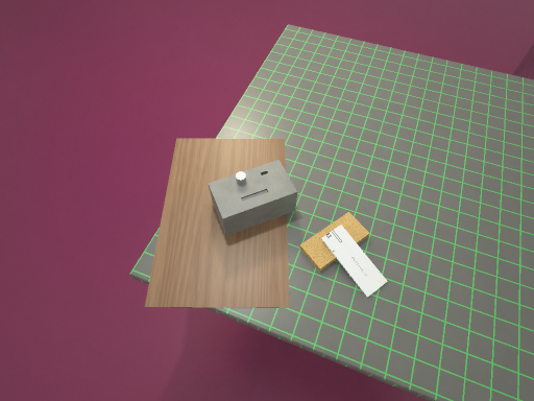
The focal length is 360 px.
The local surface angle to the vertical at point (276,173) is 90 deg.
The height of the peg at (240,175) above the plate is 18 mm.
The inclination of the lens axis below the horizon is 57 deg.
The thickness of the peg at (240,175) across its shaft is 21 mm.
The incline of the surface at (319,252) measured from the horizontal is 0 deg.
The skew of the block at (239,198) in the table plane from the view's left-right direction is 23 deg.
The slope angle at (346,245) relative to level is 9 deg.
